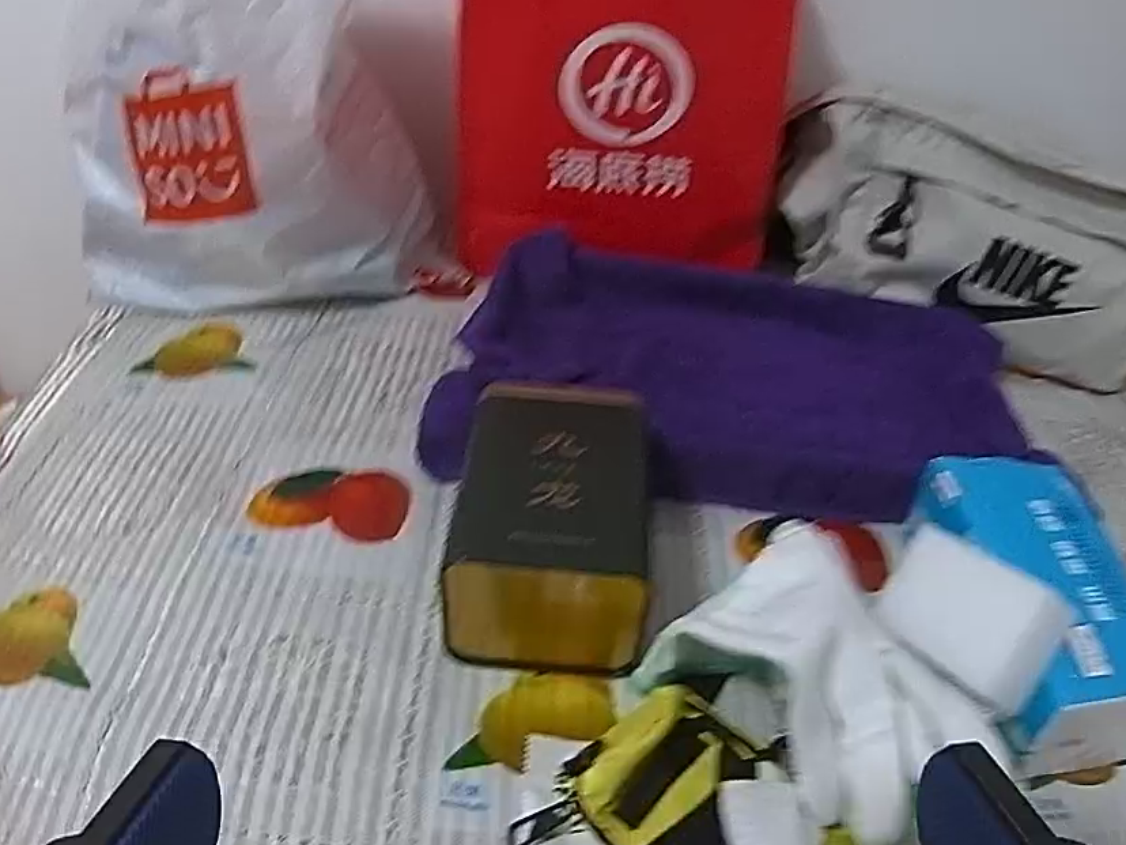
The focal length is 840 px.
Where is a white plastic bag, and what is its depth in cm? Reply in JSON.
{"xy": [219, 110], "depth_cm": 41.7}
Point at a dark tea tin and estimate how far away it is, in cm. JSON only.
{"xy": [546, 519], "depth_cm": 32.1}
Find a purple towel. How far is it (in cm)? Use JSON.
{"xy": [722, 383], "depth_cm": 51.5}
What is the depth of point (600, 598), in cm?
31.3
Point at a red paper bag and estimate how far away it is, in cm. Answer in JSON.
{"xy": [627, 97], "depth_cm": 51.2}
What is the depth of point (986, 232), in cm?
53.0
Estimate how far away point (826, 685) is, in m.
0.26
